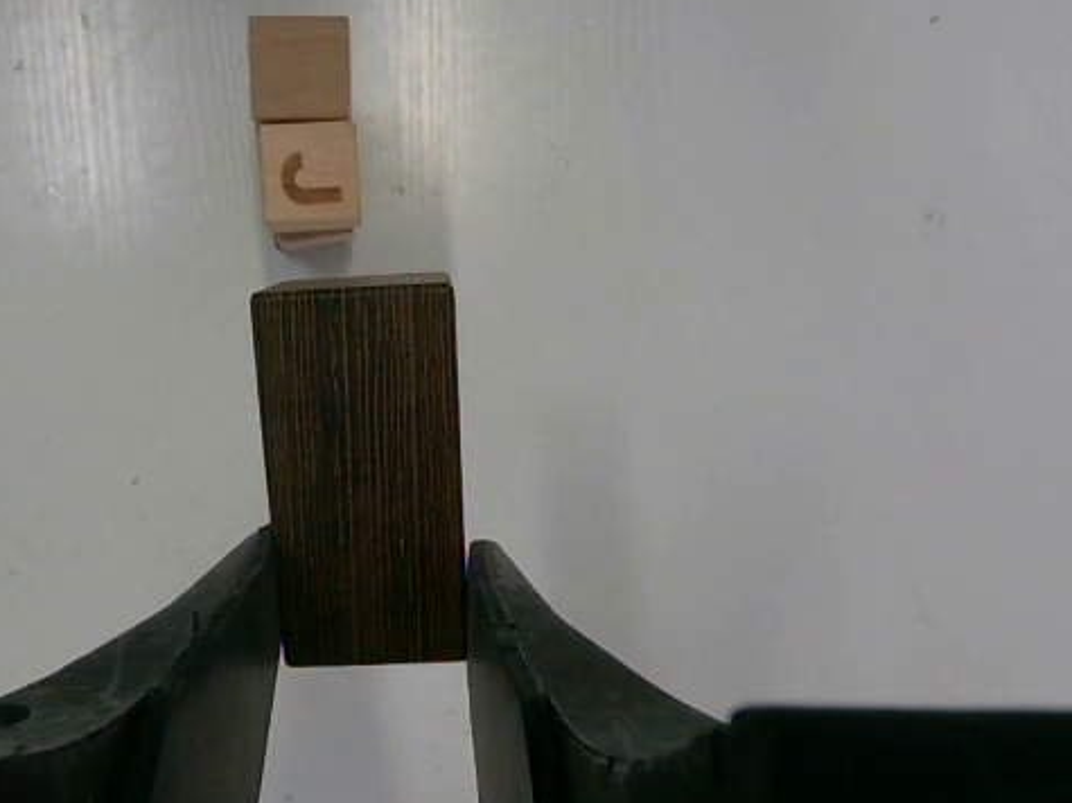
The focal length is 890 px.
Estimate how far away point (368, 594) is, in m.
0.139
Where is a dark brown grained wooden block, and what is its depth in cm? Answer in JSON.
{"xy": [355, 353], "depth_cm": 13.0}
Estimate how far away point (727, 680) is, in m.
0.413
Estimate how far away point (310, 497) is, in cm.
13.6
